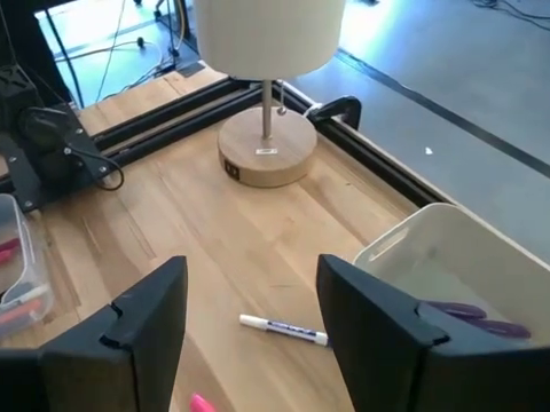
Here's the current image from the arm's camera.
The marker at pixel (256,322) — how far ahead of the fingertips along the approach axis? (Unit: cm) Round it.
22
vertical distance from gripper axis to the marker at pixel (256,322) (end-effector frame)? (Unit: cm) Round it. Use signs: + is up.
-19
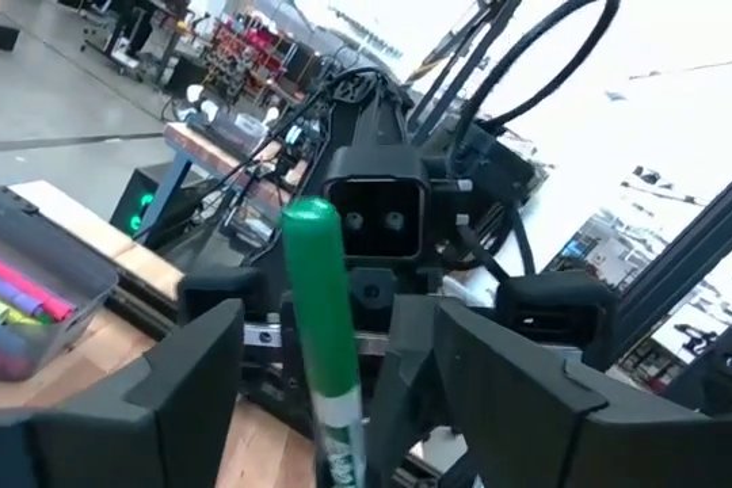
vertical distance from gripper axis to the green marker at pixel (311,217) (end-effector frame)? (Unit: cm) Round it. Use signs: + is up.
+3
